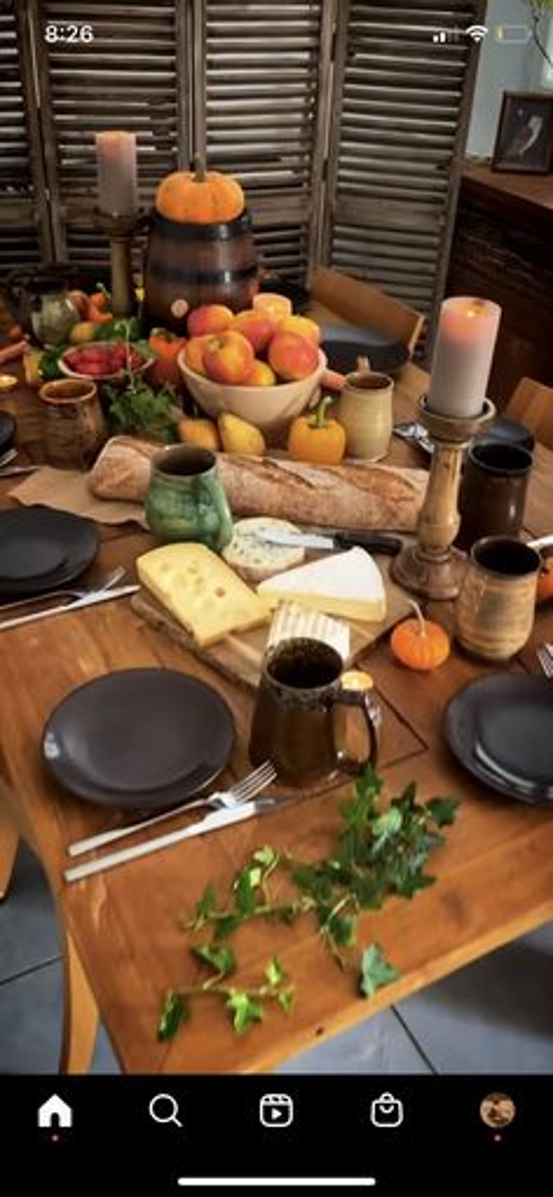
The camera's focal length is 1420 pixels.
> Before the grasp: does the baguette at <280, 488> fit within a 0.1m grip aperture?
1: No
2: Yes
2
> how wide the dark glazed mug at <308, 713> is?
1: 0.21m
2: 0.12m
2
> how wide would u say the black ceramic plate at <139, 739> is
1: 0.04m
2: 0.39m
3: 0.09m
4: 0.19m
4
